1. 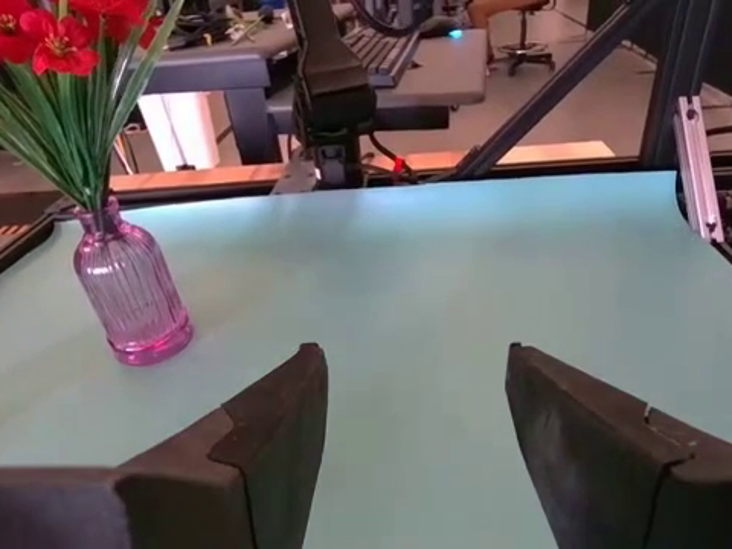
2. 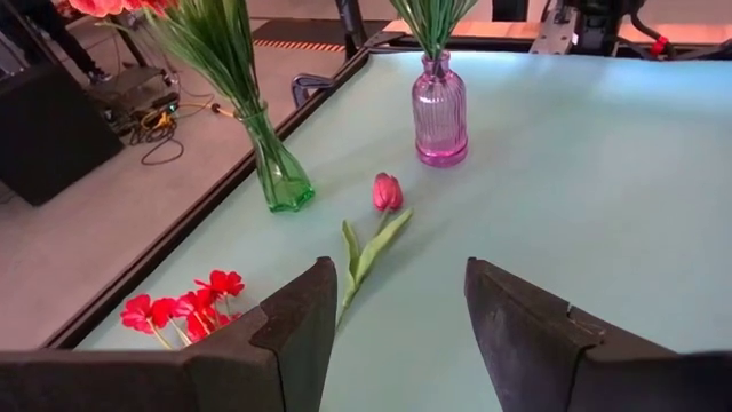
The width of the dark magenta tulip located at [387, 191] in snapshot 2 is 33 millimeters.
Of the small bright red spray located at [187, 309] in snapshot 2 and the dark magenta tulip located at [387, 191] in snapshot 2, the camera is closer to the small bright red spray.
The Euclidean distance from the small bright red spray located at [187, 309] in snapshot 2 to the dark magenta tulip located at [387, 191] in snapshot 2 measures 227 millimeters.
